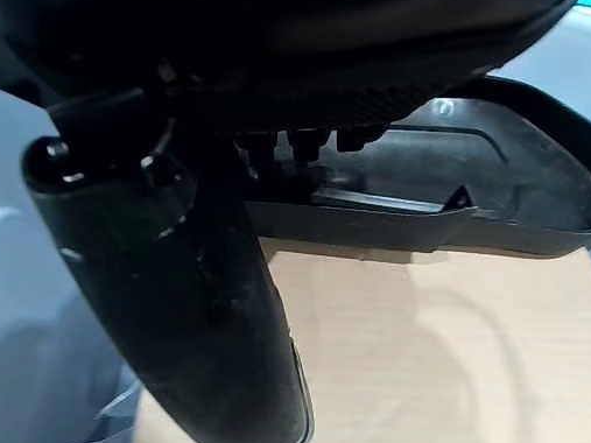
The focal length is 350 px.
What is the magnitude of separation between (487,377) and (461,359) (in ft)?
0.047

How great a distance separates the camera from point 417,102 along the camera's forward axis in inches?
2.43

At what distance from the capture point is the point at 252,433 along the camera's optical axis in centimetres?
8.2

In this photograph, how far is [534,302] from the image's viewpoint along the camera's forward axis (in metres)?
0.204

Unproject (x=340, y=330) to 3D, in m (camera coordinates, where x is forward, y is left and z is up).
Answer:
(0.182, -0.024, -0.057)

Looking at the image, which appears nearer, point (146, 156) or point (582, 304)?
point (146, 156)

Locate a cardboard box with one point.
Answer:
[430,372]

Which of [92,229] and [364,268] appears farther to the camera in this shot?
[364,268]

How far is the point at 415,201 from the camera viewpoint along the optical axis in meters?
0.205

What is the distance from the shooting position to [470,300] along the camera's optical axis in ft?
0.657

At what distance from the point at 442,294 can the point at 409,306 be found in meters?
0.021

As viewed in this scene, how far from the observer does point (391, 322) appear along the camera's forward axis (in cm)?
18.8

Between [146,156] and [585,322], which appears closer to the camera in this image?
[146,156]

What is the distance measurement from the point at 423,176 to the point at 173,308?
0.631ft

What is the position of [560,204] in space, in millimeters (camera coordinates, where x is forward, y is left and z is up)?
(217, -156, 9)

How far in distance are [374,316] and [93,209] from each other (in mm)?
162

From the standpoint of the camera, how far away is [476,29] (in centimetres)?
4.7

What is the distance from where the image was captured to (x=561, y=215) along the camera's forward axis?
215mm
